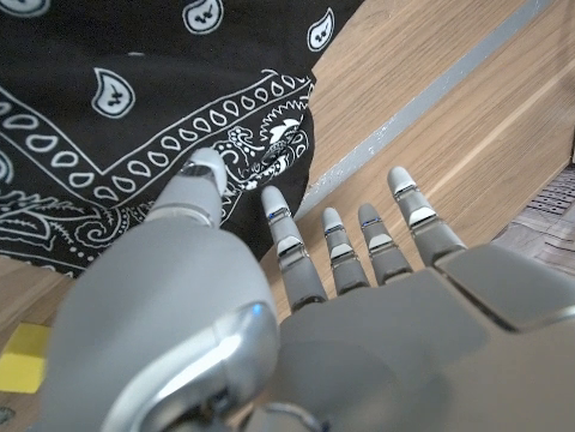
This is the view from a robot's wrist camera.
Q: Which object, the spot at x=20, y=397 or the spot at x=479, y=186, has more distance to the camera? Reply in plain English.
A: Given the spot at x=20, y=397 and the spot at x=479, y=186, the farther one from the lens is the spot at x=479, y=186.
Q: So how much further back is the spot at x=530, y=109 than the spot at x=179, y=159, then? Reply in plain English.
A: The spot at x=530, y=109 sits deeper in the scene than the spot at x=179, y=159, by 6.5 inches.
